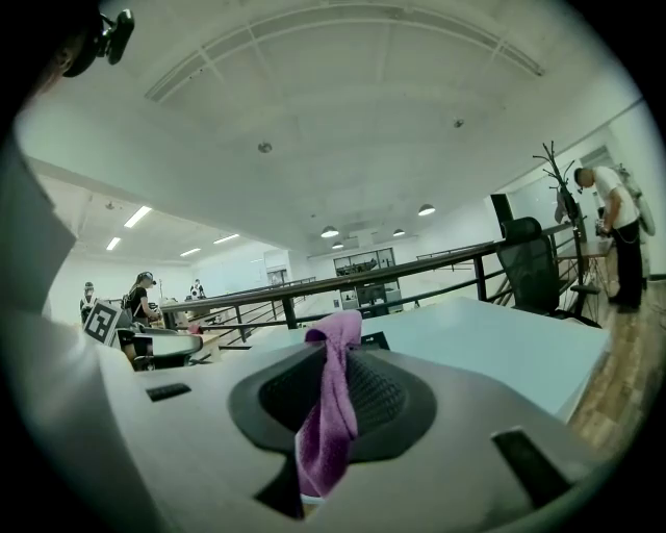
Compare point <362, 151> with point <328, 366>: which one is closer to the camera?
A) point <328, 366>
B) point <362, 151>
A)
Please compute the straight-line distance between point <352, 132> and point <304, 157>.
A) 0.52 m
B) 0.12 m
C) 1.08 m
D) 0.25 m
C)
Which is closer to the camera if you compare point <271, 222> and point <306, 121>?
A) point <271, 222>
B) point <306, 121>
B)
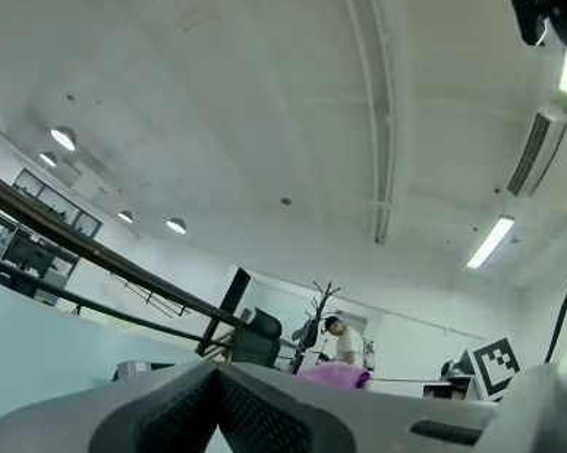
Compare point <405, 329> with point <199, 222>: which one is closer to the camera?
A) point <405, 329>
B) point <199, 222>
A)
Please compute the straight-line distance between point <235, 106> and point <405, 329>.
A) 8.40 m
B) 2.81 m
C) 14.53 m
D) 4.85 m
D)
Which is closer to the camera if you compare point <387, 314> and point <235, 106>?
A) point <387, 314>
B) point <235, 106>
B)
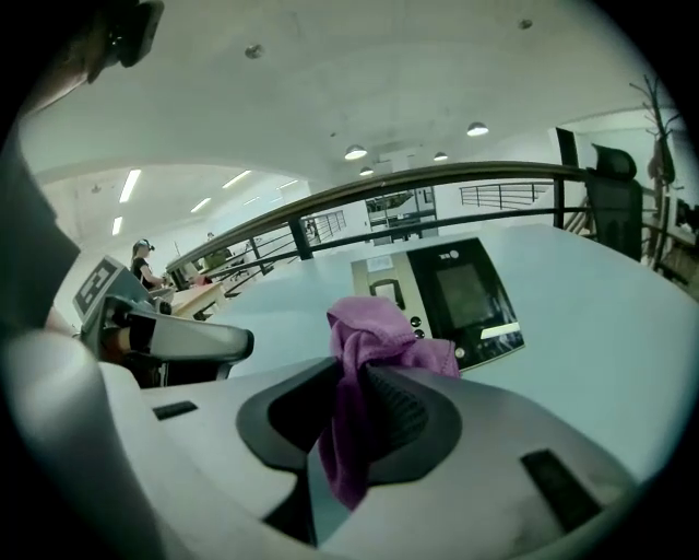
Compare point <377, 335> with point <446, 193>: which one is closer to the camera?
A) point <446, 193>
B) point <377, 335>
B)
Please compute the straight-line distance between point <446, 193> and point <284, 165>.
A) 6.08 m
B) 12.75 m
A)
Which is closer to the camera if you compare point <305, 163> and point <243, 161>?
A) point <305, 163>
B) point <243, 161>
B)
